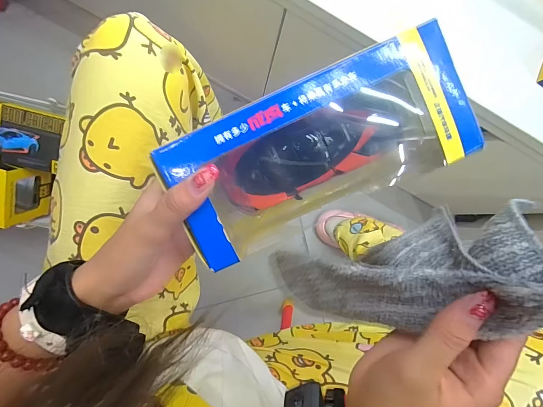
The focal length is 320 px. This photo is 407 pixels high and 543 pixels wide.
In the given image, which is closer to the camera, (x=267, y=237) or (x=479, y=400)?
(x=479, y=400)

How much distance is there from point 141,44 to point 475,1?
0.568 meters

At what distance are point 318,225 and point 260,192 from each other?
0.605m

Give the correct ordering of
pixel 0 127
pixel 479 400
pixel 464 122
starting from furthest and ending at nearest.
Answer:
1. pixel 0 127
2. pixel 464 122
3. pixel 479 400

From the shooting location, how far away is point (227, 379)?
0.380 meters

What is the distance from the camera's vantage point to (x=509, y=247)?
0.562 feet

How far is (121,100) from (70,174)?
0.288 feet

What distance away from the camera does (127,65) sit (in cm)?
29.2

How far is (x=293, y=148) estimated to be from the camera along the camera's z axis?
0.828 feet

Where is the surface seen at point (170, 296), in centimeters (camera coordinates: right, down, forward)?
(-12.6, 11.6, 39.8)

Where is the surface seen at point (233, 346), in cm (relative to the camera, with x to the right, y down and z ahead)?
(-4.9, 18.4, 41.3)

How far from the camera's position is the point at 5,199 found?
0.585m

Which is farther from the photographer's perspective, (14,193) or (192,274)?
(14,193)

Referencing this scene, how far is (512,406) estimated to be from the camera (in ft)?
1.257

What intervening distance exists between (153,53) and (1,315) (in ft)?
0.819

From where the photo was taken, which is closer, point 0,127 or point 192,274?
point 192,274

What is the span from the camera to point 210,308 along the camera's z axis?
0.800 metres

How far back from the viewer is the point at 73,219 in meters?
0.314

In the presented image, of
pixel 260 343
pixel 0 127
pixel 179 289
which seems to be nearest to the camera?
pixel 179 289

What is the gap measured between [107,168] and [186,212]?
153mm

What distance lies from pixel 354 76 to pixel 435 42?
0.191 ft

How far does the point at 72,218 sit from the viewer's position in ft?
1.031

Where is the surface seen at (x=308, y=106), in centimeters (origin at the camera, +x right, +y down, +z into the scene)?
(2.4, -6.2, 20.6)
